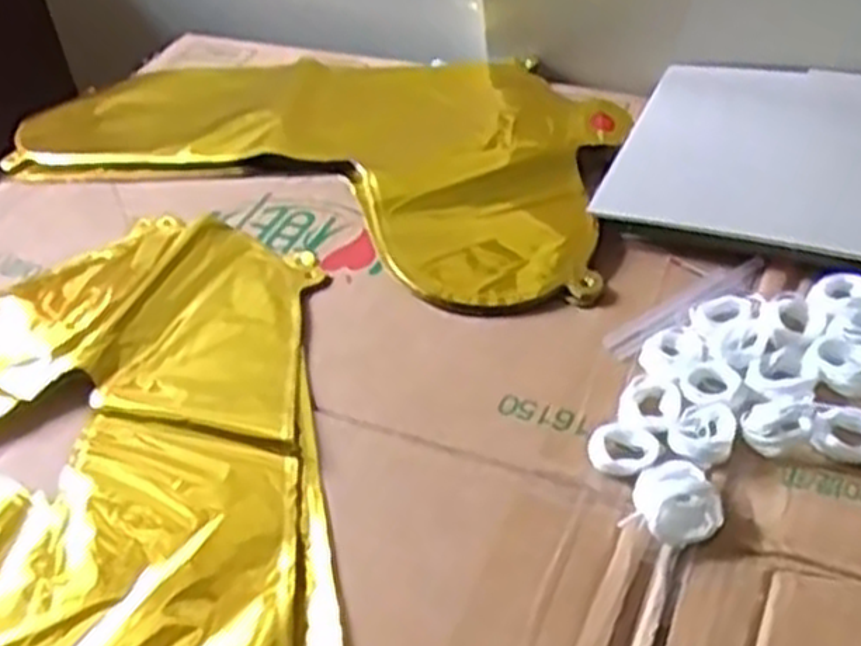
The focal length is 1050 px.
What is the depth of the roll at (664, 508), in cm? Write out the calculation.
Endpoints: (634, 485), (723, 522)
Physical size ≈ 3.8 cm
Size in pixels = √((723 − 634)² + (522 − 485)²) = 96 px
Distance = focal length × physical size ÷ size in pixels = 1050 × 3.8 ÷ 96 = 41.6 cm
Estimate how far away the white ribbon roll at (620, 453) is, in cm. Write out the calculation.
Endpoints: (586, 449), (661, 449)
Physical size ≈ 3.2 cm
Size in pixels = 661 − 586 = 75 px
Distance = focal length × physical size ÷ size in pixels = 1050 × 3.2 ÷ 75 = 44.8 cm
